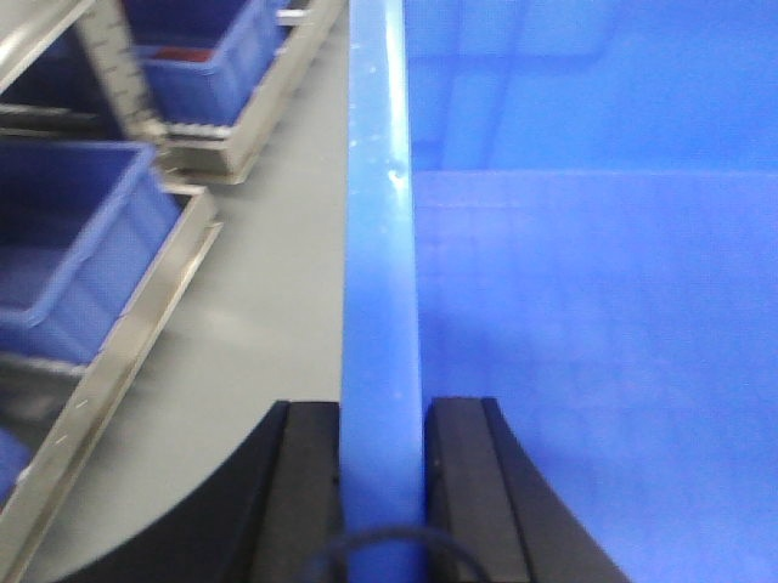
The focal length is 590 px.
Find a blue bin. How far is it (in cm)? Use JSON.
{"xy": [95, 260], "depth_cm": 100.6}
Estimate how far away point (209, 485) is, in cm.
8.2
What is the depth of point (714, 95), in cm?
31.9
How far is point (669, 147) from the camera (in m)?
0.321
